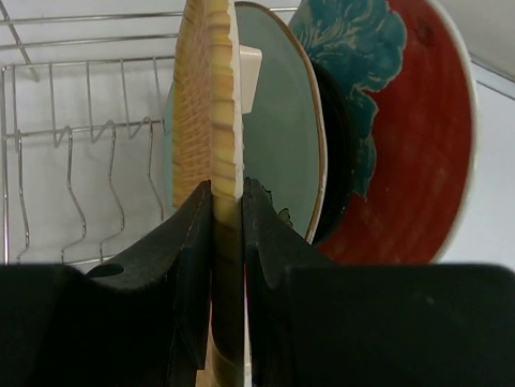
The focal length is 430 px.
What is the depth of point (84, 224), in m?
0.348
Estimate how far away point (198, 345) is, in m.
0.095
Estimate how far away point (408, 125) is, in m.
0.249
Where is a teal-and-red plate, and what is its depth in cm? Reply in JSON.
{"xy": [404, 118], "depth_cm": 25.2}
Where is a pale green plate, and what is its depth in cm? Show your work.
Position in the image: (281, 124)
Edges: (277, 17), (288, 210)
Apparent size = √((288 - 277)² + (210 - 17)²) = 193 px
Real size ≈ 10.6 cm
Depth = focal length · real size / apparent size = 430 · 10.6 / 193 = 23.6 cm
